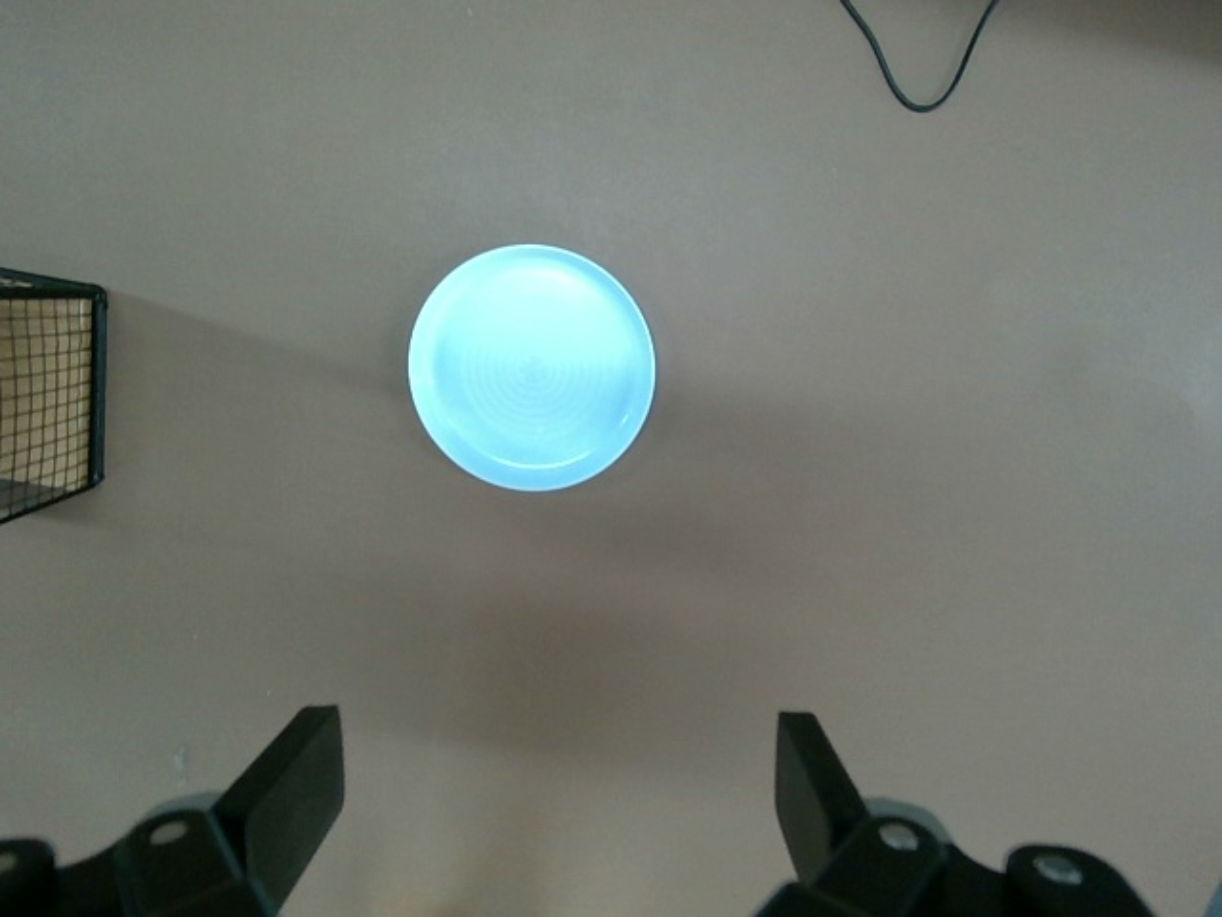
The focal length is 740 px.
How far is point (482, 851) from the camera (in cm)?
67.8
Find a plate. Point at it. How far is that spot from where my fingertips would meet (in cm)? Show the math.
Where the fingertips would meet: at (567, 730), depth ≈ 16.4 cm
Plate: at (531, 344), depth ≈ 56.7 cm
Forward = object depth - fingertip depth = 56.7 - 16.4 = 40.3 cm
Right of the fingertips ≈ -5.4 cm
Down from the fingertips ≈ -14.9 cm
Total distance = √(forward² + right² + down²) = √(40.3² + (-5.4)² + (-14.9)²) = 43.3 cm
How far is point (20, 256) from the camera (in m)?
0.549
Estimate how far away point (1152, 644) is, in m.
0.638
